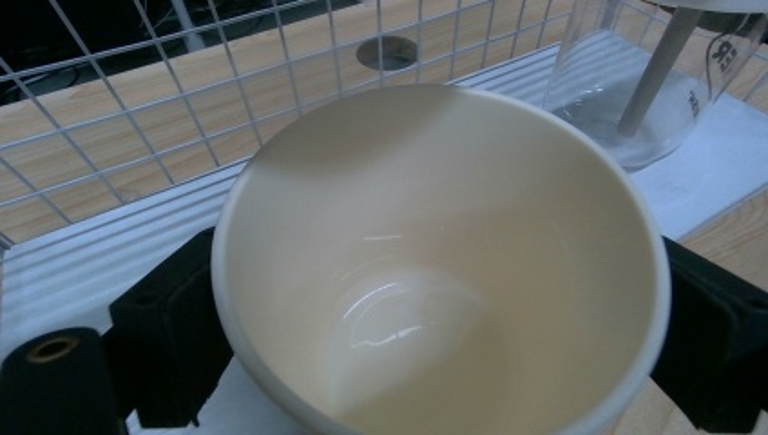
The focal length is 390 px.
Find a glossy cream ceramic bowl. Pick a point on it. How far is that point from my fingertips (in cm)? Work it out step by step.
Where the fingertips would meet: at (417, 243), depth ~ 11.4 cm
Glossy cream ceramic bowl: at (444, 263), depth ~ 12.2 cm
Ahead = object depth - fingertip depth = 12.2 - 11.4 = 0.8 cm
Right of the fingertips ~ 0.9 cm
Down from the fingertips ~ 0.7 cm
Straight-line distance = sqrt(ahead**2 + right**2 + down**2) = sqrt(0.8**2 + 0.9**2 + 0.7**2) = 1.4 cm
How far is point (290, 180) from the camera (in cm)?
8.9
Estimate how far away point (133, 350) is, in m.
0.06
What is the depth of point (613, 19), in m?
0.15
